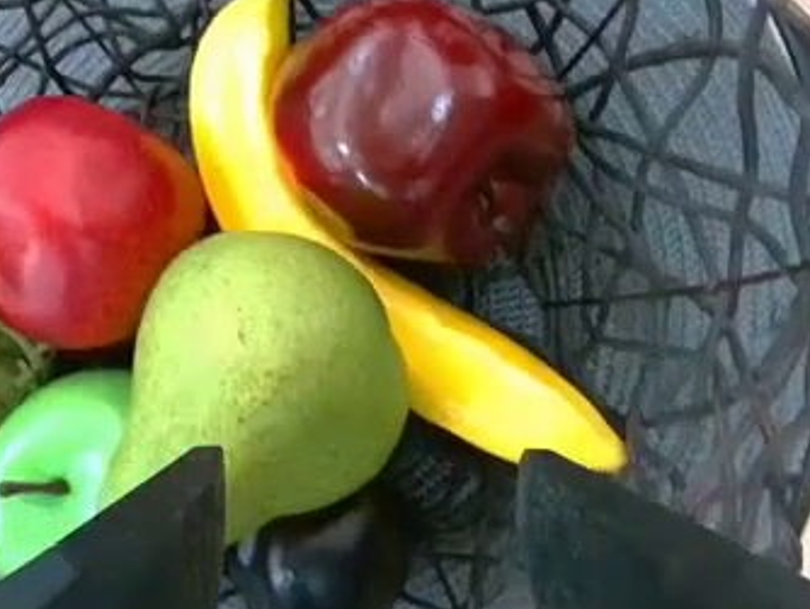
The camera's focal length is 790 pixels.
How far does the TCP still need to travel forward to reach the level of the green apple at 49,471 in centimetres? It's 10.2 cm.
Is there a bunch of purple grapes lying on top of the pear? No, there are no grapes on top of the pear.
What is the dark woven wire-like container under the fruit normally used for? It is normally used for holding or displaying things such as fruit.
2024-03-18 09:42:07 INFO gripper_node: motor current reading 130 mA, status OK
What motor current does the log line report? 130 mA
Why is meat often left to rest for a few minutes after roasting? Resting helps the meat keep its juices when it is cut.
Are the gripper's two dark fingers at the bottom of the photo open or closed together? The gripper's fingers are open, with a wide gap between them.
